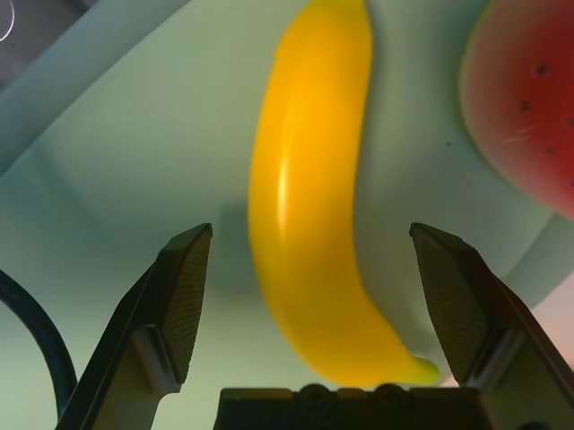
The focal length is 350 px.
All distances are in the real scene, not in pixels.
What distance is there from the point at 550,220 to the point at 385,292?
0.265 feet

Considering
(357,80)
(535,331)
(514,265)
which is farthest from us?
(514,265)

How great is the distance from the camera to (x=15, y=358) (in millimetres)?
146

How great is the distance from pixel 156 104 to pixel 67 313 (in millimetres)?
93

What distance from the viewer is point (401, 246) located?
15.2 cm

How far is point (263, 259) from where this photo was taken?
0.126 metres

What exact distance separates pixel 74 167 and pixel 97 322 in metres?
0.065

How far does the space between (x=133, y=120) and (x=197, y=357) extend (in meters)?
0.103

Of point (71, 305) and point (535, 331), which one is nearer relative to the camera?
point (535, 331)

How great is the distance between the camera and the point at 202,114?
131 millimetres

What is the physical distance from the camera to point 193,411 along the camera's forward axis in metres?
0.162

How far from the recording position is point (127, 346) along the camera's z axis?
7.4cm

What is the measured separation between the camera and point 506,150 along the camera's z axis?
12.7 centimetres

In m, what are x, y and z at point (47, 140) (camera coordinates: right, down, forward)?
(-0.085, -0.027, 0.127)

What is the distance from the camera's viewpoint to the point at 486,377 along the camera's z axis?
82 millimetres

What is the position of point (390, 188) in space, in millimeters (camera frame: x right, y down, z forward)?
(45, -11, 145)

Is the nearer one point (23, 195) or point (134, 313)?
point (134, 313)

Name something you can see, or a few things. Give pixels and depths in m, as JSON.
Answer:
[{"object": "yellow banana", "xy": [309, 178], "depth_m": 0.116}]
